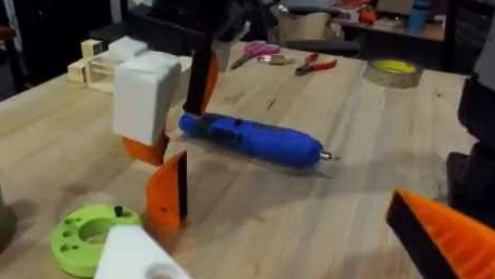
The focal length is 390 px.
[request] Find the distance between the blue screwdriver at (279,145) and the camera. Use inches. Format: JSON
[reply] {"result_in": 20.0}
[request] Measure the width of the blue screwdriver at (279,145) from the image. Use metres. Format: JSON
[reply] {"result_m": 0.043}
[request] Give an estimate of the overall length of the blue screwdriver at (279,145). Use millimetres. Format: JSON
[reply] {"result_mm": 221}
